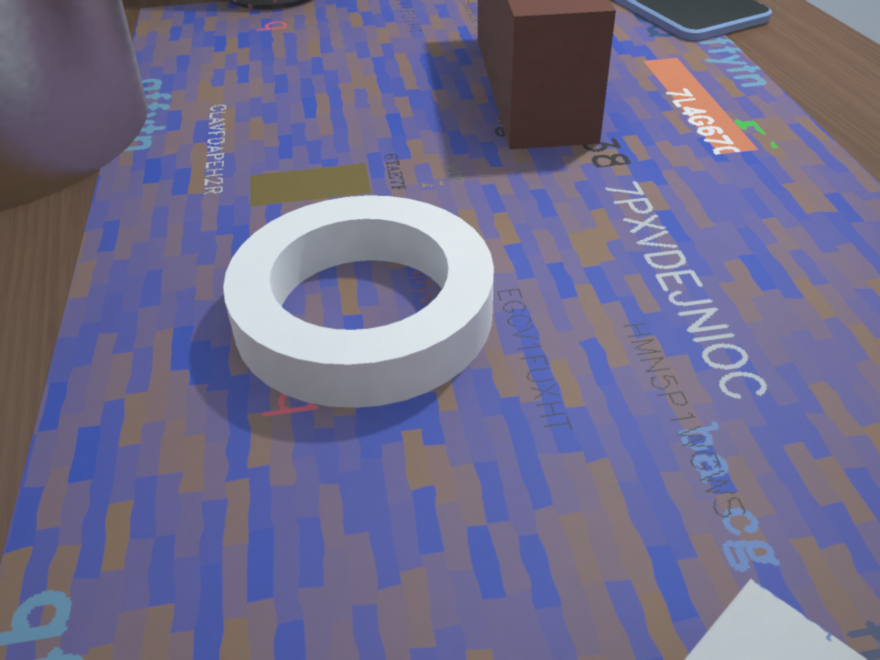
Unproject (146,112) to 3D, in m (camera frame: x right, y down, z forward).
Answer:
(-0.180, -0.133, 0.511)

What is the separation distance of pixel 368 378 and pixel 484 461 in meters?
0.05

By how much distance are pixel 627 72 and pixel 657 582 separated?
0.37 metres

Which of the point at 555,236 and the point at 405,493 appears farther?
the point at 555,236

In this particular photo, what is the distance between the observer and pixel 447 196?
438 millimetres

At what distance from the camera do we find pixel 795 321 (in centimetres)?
36.0

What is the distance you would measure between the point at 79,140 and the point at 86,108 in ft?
0.06

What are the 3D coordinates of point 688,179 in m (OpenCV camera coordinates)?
(0.133, -0.081, 0.445)

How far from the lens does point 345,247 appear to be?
1.287ft

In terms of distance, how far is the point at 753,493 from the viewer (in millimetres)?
294

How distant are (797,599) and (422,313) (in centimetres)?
16.6

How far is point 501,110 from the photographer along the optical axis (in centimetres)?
49.0

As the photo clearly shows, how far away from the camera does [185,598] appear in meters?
0.27

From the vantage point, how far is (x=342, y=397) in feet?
1.07

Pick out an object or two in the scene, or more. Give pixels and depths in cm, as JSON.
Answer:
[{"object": "block", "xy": [547, 68], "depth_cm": 44.1}]

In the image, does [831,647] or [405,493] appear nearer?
[831,647]

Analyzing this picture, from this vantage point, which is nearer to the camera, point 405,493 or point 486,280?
point 405,493

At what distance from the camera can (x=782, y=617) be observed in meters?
0.23
